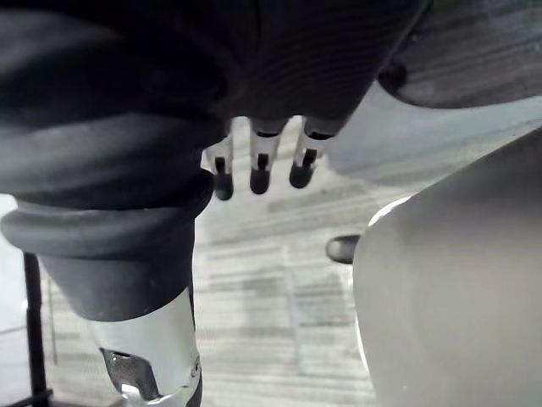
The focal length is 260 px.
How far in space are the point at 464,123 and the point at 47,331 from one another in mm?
1392

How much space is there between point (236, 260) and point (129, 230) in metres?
0.69

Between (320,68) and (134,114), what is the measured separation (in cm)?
5.4

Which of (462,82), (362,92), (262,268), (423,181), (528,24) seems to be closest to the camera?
(362,92)

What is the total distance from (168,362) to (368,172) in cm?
61.4

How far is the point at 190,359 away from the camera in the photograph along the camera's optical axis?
0.334 ft

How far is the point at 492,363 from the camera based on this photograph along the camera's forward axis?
0.13 m

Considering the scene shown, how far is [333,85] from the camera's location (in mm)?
84

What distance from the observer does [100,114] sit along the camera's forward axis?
5.1cm

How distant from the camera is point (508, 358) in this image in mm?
128

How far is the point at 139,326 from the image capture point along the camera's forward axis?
81mm

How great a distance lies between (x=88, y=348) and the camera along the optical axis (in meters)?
0.85

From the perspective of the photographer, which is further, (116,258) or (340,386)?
(340,386)

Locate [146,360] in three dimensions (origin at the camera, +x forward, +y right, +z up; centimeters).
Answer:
(8.5, -3.8, -4.8)

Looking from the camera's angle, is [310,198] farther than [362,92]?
Yes

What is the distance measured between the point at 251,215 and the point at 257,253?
109mm

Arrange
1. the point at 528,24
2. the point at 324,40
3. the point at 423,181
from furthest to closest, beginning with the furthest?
the point at 423,181 → the point at 528,24 → the point at 324,40

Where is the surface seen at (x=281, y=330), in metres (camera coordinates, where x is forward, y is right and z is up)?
(0.684, 0.050, -0.310)

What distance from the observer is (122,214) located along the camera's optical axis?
0.06 meters

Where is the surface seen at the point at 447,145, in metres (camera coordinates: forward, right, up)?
(0.554, 0.400, 0.148)

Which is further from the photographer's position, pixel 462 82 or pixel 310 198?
pixel 310 198

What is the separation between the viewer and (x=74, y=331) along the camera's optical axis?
88.3cm
